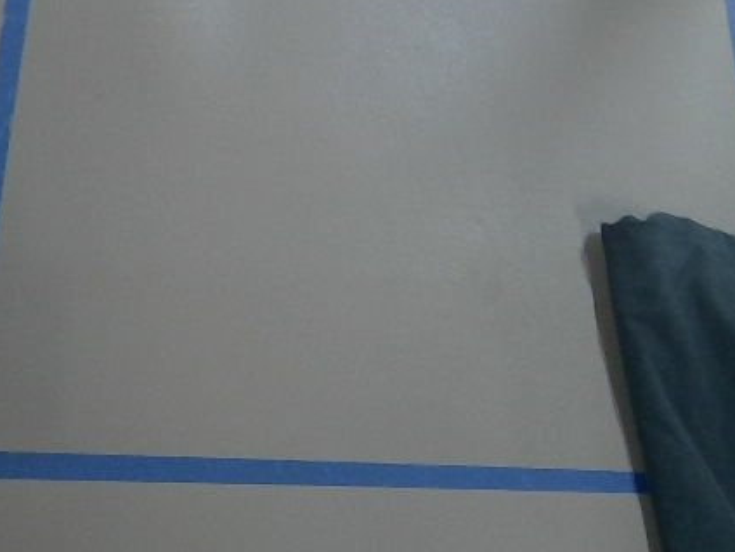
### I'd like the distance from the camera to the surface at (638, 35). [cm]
46.6 cm.

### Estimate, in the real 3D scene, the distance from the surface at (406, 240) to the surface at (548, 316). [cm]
7.8 cm.

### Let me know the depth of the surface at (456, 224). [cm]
38.8 cm.

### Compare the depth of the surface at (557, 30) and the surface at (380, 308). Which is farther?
The surface at (557, 30).

